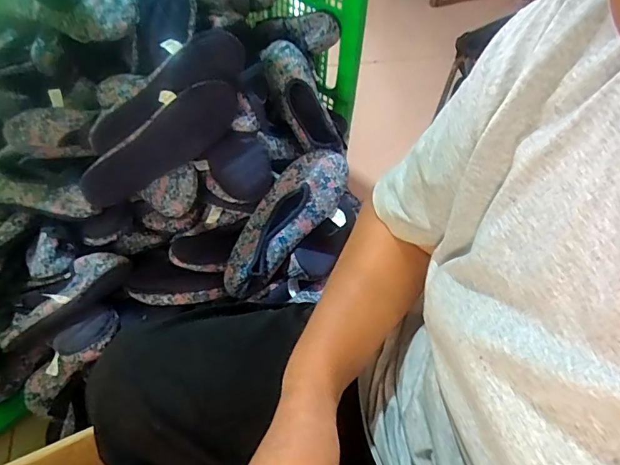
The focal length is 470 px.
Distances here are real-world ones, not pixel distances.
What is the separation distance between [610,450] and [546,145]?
0.532ft

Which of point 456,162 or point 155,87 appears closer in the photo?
point 456,162

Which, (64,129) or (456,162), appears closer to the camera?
(456,162)

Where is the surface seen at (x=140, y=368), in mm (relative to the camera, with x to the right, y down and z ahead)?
(-147, 119, 409)

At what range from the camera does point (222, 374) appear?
43.3cm

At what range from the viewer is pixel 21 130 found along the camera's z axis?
0.741m

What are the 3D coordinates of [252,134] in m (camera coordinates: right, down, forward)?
(-0.095, -0.162, 0.776)

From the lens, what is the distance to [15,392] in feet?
2.612

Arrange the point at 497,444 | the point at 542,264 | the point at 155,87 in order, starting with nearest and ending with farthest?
1. the point at 542,264
2. the point at 497,444
3. the point at 155,87

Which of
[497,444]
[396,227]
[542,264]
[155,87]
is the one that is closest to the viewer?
[542,264]

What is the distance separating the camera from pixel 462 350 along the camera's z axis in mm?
322

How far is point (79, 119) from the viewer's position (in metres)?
0.749

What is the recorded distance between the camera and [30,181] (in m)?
0.795

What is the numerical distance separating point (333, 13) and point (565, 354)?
75.3 centimetres

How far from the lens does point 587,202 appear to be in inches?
9.25

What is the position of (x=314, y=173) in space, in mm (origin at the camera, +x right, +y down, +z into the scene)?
(6, -89, 708)

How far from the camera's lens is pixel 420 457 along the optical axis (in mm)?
361

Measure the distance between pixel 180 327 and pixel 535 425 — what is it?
31.1cm

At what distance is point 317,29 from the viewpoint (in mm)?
857

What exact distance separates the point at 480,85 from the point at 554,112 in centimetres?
6.1

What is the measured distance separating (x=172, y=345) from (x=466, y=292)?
26.2 centimetres

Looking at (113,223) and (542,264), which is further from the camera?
(113,223)

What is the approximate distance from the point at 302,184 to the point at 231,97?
18.4cm
